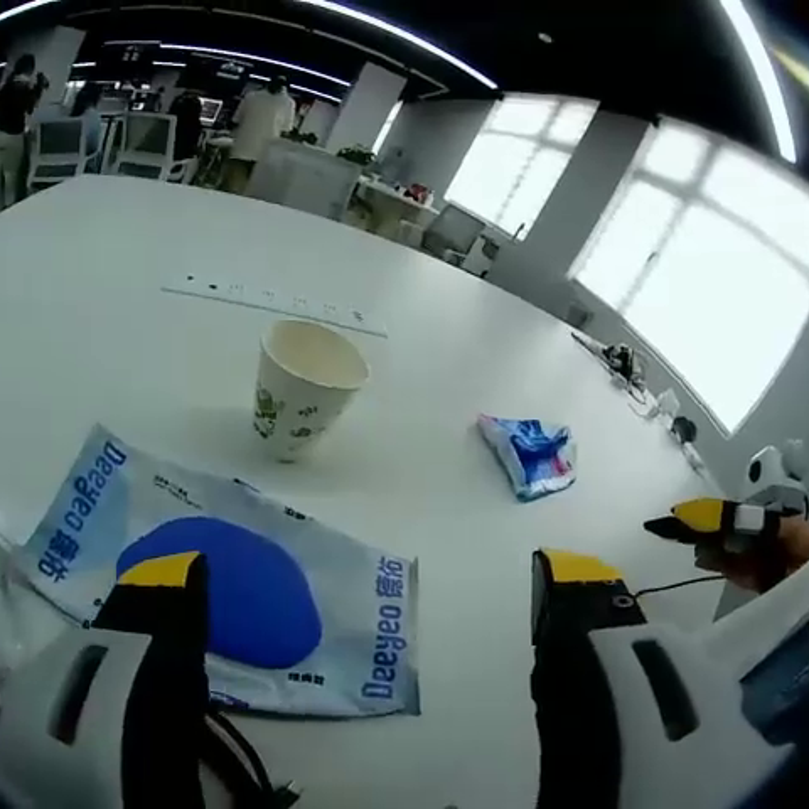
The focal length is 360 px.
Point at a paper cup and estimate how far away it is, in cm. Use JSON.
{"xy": [294, 380], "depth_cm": 19.8}
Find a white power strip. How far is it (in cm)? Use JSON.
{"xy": [236, 294], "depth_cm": 39.5}
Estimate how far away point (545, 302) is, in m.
1.485
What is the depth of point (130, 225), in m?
0.432
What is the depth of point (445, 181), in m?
4.065
